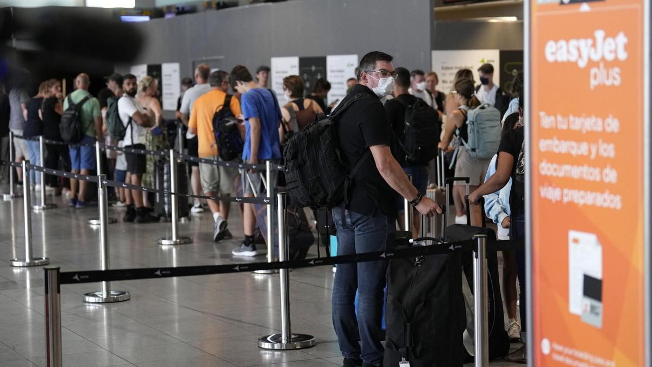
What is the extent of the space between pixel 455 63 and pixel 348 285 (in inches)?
363

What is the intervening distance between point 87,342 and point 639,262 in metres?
4.42

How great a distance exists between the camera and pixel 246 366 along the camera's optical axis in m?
5.50

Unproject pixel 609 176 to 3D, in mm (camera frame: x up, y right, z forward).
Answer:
(18, 773, 2564)

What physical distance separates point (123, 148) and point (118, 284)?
3523mm

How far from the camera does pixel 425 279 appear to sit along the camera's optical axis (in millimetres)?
4648

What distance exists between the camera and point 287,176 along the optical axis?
516cm

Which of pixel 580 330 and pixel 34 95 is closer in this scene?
pixel 580 330

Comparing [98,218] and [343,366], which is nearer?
[343,366]

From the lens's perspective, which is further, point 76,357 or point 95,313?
point 95,313

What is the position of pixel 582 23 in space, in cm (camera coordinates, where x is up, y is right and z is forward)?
(44, 71, 259)

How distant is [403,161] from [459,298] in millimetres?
3973

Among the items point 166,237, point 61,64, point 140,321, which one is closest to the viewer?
point 140,321

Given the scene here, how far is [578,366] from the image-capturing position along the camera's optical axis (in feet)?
9.05

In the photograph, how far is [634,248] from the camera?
249 cm

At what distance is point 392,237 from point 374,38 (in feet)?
32.1

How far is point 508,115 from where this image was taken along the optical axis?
231 inches

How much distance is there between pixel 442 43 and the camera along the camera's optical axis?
13.8 metres

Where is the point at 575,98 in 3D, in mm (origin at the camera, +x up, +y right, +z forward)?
(238, 702, 2646)

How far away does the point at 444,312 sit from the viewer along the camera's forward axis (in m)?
4.66

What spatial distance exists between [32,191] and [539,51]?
14588mm

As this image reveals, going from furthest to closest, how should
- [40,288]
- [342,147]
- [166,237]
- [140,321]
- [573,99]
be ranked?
[166,237]
[40,288]
[140,321]
[342,147]
[573,99]

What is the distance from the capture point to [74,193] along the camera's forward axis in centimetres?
1391
